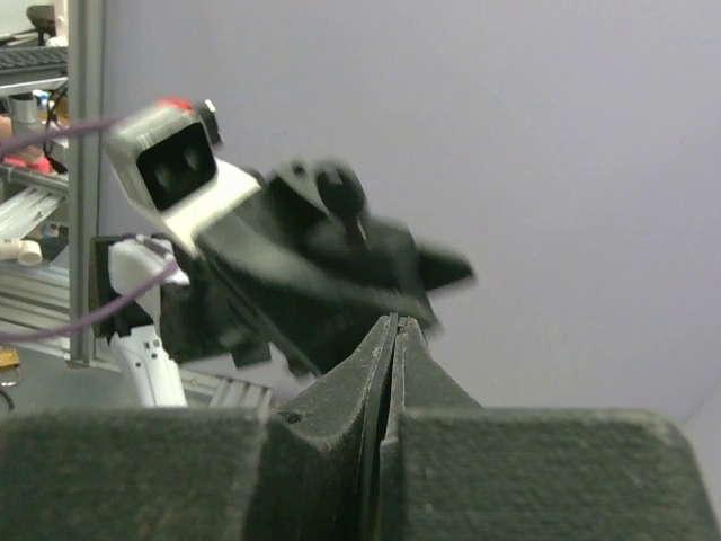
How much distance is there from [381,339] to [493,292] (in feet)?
2.06

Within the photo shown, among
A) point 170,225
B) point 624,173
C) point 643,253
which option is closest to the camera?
point 170,225

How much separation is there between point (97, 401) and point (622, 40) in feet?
2.83

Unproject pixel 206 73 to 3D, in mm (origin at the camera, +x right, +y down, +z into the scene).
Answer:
(-182, -235, 605)

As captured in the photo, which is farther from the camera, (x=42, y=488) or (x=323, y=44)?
(x=323, y=44)

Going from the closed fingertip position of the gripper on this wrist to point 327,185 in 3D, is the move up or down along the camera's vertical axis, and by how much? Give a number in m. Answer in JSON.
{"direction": "up", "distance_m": 0.056}

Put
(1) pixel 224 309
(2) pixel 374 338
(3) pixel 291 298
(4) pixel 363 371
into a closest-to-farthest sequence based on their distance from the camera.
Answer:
(4) pixel 363 371
(2) pixel 374 338
(3) pixel 291 298
(1) pixel 224 309

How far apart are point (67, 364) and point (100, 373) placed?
5.1cm

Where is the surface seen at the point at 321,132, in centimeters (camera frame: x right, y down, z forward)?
(-4.7, -17.4, 62.6)

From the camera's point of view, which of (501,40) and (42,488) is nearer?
(42,488)

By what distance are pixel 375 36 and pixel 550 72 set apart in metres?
0.21

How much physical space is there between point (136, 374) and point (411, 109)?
1.440ft

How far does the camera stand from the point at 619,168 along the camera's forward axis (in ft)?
1.98

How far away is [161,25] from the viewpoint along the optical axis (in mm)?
582

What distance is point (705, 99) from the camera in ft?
1.80

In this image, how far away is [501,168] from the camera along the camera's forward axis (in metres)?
0.62

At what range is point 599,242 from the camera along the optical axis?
66.0cm

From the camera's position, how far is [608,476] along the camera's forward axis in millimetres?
29

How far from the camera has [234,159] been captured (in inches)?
25.89

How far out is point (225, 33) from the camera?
58.0cm

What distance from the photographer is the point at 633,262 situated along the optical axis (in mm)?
670

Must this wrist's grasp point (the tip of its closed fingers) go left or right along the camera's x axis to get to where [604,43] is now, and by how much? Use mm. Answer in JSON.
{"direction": "right", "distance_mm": 271}

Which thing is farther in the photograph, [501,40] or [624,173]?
[624,173]

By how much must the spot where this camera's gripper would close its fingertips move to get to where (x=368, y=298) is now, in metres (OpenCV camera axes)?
(-0.007, -0.005, 0.075)

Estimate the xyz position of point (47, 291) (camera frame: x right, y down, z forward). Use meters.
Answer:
(-0.544, 0.036, 0.918)

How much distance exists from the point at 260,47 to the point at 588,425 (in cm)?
62.8

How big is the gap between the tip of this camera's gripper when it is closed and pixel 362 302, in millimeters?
76
